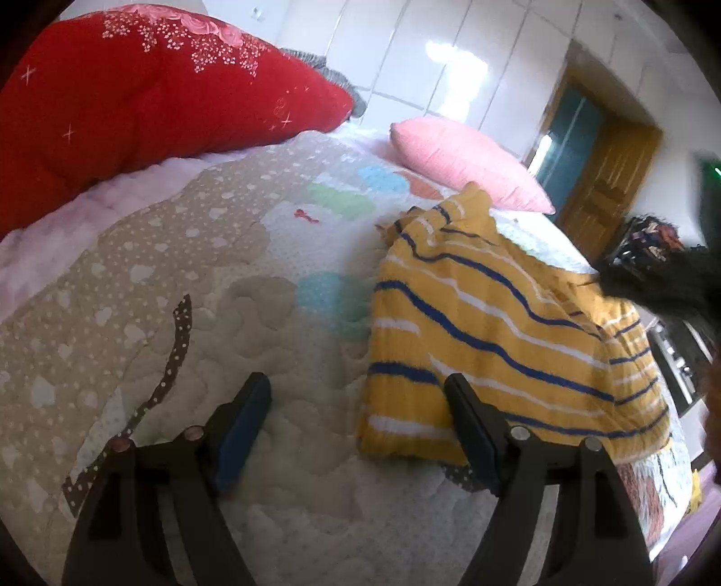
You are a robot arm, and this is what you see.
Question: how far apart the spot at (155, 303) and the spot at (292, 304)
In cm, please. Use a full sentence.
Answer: The distance separating the spot at (155, 303) and the spot at (292, 304) is roughly 7.9 cm.

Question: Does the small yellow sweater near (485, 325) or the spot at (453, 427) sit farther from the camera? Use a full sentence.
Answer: Of the small yellow sweater near (485, 325) and the spot at (453, 427), the camera is farther from the small yellow sweater near (485, 325).

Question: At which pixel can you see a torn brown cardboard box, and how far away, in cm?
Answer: This photo doesn't show any torn brown cardboard box.

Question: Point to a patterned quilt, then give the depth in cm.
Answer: (202, 280), 14.4 cm

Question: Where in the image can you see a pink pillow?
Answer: (460, 162)

